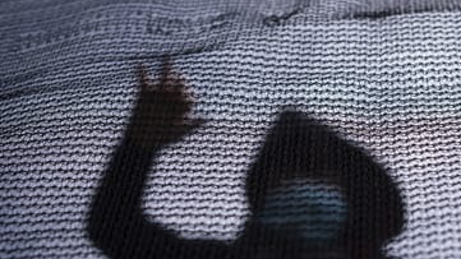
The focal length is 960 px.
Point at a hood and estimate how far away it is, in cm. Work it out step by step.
Location: (333, 167)
Endpoints: (266, 137), (402, 225)
Span in the image = √((402 − 266)² + (225 − 137)²) = 162 px
Actual span ≈ 28.8 cm
Depth = focal length × actual span ÷ span in the image = 960 × 28.8 ÷ 162 = 170.7 cm
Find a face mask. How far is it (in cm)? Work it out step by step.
Location: (305, 209)
Endpoints: (262, 207), (346, 212)
Span in the image = √((346 − 262)² + (212 − 207)²) = 84 px
Actual span ≈ 14.6 cm
Depth = focal length × actual span ÷ span in the image = 960 × 14.6 ÷ 84 = 166.9 cm
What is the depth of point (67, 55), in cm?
193.6
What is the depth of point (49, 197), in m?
1.667
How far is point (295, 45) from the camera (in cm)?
190.2
